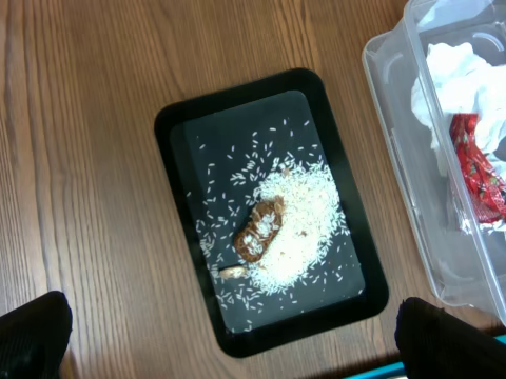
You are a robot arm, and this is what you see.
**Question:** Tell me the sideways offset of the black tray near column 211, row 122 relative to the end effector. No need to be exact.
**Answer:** 3 cm to the left

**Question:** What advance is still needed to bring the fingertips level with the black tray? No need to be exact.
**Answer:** 32 cm

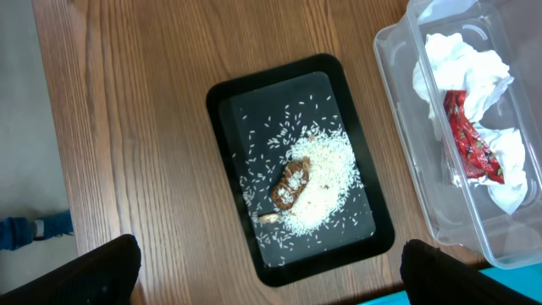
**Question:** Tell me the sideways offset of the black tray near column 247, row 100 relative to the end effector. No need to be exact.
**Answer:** 4 cm to the left

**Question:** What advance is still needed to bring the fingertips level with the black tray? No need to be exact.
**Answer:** 32 cm

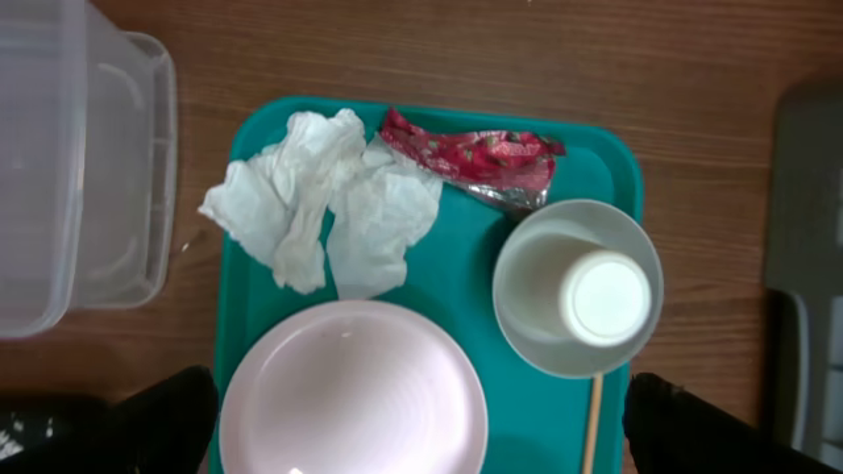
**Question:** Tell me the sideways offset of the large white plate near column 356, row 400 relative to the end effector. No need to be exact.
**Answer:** 5 cm to the left

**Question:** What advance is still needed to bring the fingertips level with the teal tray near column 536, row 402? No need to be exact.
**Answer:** 17 cm

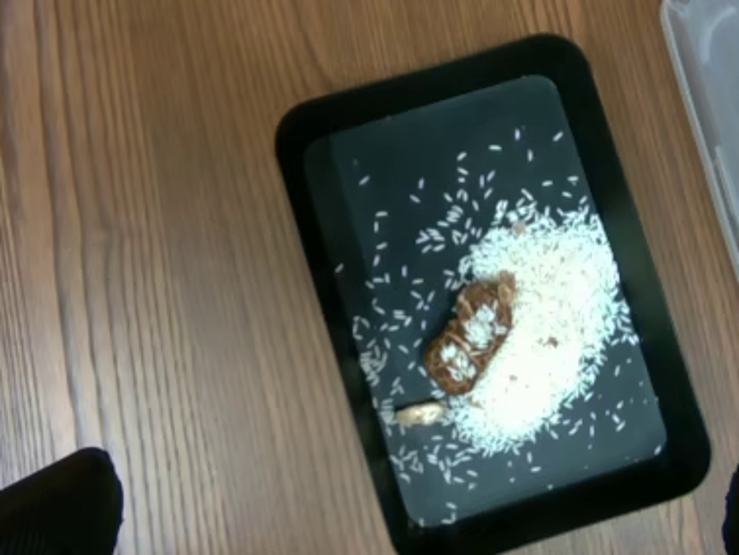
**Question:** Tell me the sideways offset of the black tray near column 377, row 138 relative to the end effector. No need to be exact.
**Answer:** 3 cm to the left

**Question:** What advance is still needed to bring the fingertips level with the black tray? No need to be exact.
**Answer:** 32 cm

